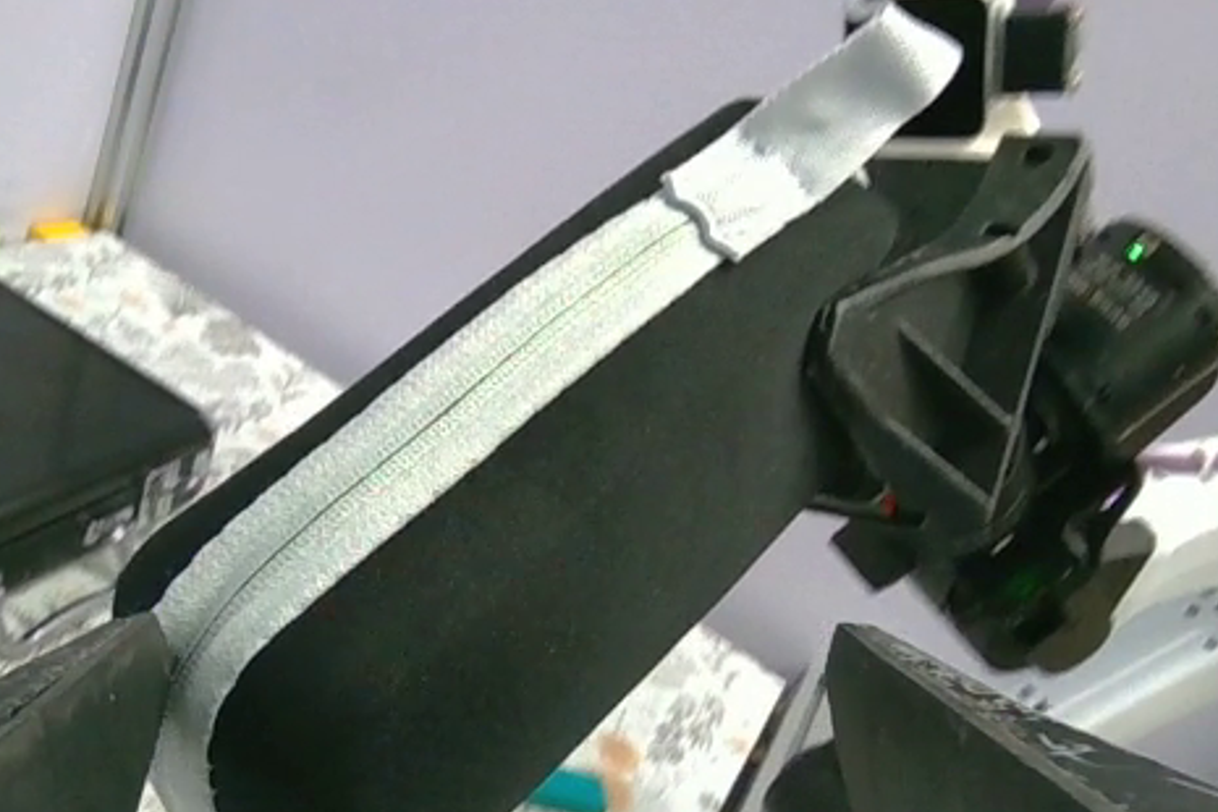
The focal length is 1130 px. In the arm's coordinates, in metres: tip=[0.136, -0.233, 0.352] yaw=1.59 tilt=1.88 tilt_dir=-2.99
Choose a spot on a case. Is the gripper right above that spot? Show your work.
Case: pixel (519, 577)
Spot straight below the gripper: (432, 763)
Error right in the picture ≈ 0.004 m
Error up in the picture ≈ 0.020 m
Picture right, in the arm's axes = (cos(yaw), sin(yaw)) = (cos(1.59), sin(1.59)) = (-0.019, 1.000)
Picture up, in the arm's axes = (-sin(yaw), cos(yaw)) = (-1.000, -0.019)
Move = error right * picture right + error up * picture up = 0.004 * (-0.019, 1.000) + 0.020 * (-1.000, -0.019) = (-0.020, 0.004) m
Target = tip + move = (0.136, -0.233) + (-0.020, 0.004) = (0.116, -0.229) m
Length of the move = sqrt((-0.020)^2 + 0.004^2) = 0.02040 m
Lined up (within 0.02 m)? 0.02040 >= 0.02, so no
